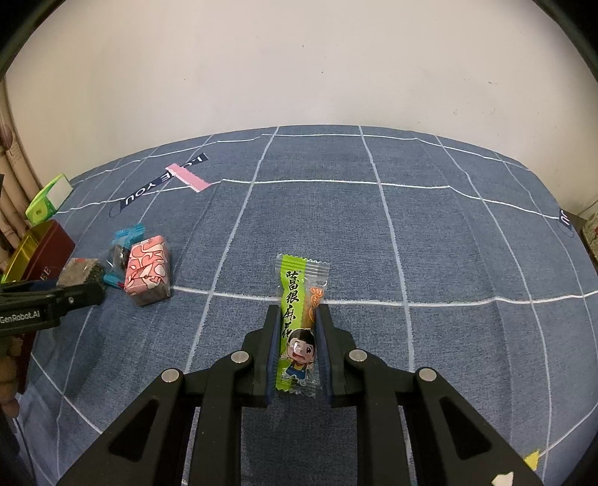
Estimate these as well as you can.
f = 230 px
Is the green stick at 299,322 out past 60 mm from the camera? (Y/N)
Y
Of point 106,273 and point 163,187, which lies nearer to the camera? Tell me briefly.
Checking point 106,273 against point 163,187, the one with less depth is point 106,273.
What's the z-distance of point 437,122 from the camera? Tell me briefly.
Along the camera's viewing axis, point 437,122 is 273 mm out.
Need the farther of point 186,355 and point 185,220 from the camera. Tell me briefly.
Between point 186,355 and point 185,220, the greater distance from the camera belongs to point 185,220.
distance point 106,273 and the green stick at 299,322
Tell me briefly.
Between point 106,273 and the green stick at 299,322, the distance is 181 mm.
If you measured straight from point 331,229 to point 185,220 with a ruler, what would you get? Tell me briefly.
A string stretched from point 331,229 to point 185,220 would measure 135 mm.
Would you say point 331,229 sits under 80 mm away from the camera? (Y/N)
N
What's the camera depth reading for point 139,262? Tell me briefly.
Point 139,262 appears at a camera distance of 137 mm.
